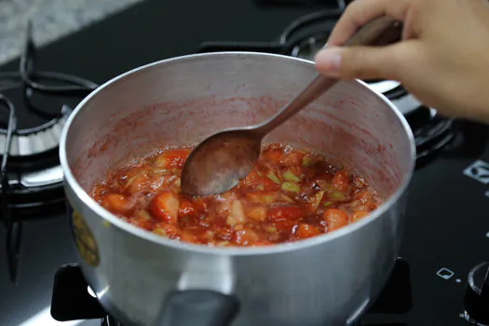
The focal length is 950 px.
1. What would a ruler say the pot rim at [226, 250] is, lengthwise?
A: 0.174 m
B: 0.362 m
A: 0.174 m
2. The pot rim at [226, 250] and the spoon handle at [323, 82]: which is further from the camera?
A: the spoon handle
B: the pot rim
A: the spoon handle
